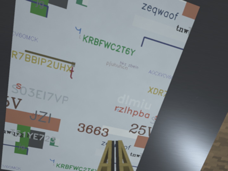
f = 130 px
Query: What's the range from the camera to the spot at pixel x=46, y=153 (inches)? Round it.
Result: 8 in
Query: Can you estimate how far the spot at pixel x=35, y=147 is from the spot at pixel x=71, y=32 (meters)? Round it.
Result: 0.17 m
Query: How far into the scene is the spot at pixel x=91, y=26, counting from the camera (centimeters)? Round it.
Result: 15 cm
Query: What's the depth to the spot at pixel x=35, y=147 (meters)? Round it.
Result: 0.19 m
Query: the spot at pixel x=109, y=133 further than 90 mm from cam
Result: yep
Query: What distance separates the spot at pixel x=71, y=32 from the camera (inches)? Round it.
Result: 6 in
